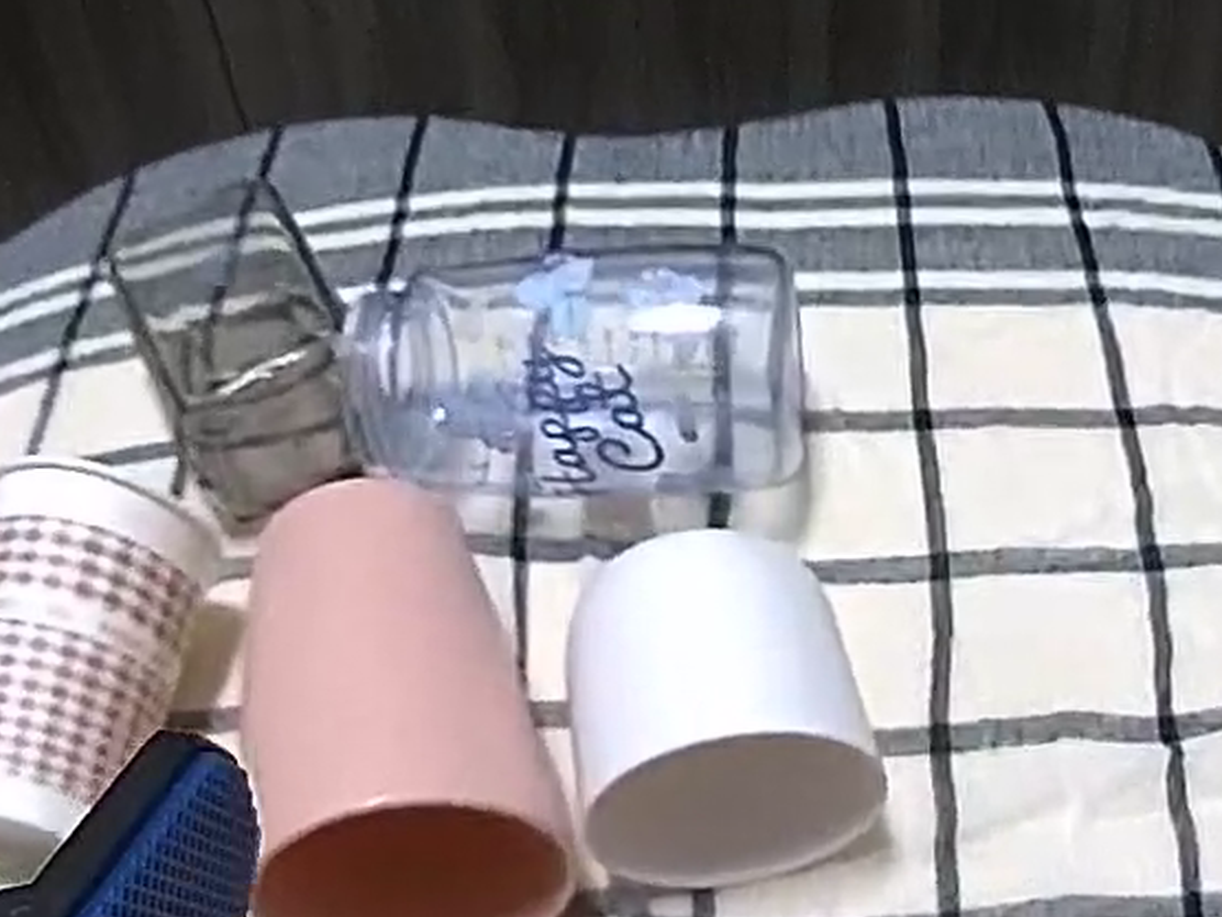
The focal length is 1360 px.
Q1. Sweeping your eyes left to right across the picture, which one do you see second, the houndstooth paper cup near x=64, y=634 or the pink cup near x=385, y=733?
A1. The pink cup.

Q2. For the quickest grab of the pink cup near x=385, y=733, should the gripper parked at the left or right edge of the picture be used?
A2. Left.

Q3. In standard pixel coordinates, does the houndstooth paper cup near x=64, y=634 have a larger x-coordinate than the white cup near x=719, y=702?
A3. No.

